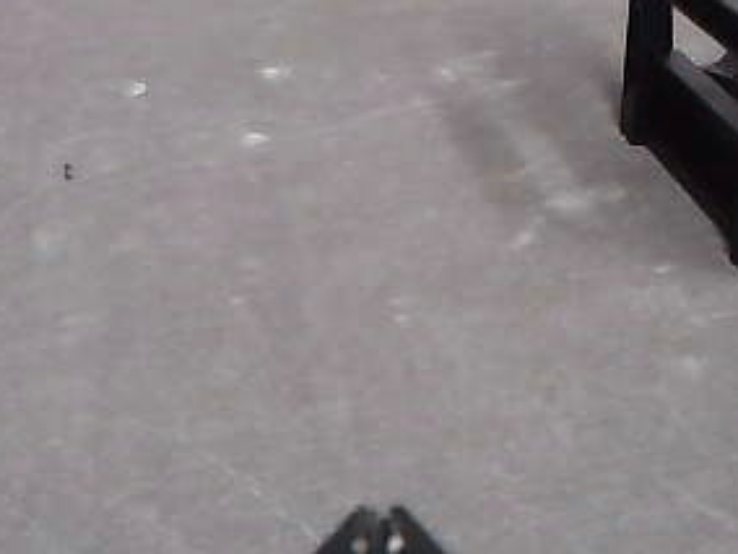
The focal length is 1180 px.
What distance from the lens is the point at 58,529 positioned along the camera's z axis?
0.298 m

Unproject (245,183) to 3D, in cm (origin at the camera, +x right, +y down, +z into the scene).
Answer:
(-4.8, -3.6, 45.8)

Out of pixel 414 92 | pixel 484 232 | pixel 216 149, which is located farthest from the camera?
pixel 414 92

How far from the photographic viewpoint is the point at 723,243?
402 millimetres

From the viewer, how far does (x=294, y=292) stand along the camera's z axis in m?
0.389

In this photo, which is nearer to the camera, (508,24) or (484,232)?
(484,232)

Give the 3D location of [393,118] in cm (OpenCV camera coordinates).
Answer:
(1.1, -6.8, 50.4)

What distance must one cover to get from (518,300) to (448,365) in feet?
0.135

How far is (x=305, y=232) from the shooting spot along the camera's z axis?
16.65 inches

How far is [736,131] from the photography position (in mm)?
388

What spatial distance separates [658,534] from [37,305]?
0.700ft

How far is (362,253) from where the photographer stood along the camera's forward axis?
40.8cm

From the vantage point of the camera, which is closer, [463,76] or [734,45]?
[734,45]

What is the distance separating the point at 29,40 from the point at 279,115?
0.169 meters

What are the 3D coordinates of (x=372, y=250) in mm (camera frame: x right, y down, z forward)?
(1, -9, 410)

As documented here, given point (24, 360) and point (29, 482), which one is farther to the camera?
point (24, 360)

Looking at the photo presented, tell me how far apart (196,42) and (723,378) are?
344 millimetres

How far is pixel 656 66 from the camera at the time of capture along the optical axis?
1.487 ft

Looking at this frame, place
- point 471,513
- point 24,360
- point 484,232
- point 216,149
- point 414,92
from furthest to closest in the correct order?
point 414,92 > point 216,149 > point 484,232 > point 24,360 > point 471,513

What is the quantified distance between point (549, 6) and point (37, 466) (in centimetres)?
38.9

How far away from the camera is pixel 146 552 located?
0.290 meters

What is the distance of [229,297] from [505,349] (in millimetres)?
94

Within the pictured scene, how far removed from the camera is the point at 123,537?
11.60 inches
